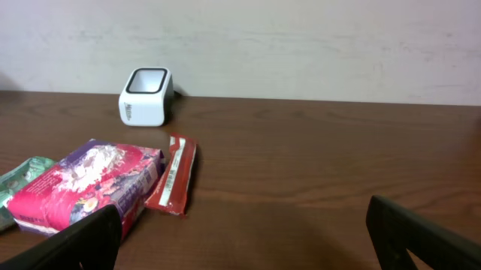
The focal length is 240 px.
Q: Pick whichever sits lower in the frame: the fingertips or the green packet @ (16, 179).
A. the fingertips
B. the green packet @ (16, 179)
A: A.
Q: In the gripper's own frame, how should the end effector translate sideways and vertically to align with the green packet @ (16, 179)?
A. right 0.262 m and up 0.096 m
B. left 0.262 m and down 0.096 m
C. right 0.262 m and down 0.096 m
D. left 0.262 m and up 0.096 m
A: B.
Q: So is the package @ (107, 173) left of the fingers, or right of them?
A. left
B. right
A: A.
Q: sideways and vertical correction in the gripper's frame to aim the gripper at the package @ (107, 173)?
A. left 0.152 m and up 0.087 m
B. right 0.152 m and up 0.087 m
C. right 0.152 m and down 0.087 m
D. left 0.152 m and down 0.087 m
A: D.
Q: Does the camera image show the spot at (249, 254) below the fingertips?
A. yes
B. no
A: A.
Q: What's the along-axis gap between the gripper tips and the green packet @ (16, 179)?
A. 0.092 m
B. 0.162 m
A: B.
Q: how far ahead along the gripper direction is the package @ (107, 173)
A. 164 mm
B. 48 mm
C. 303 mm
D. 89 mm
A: A.
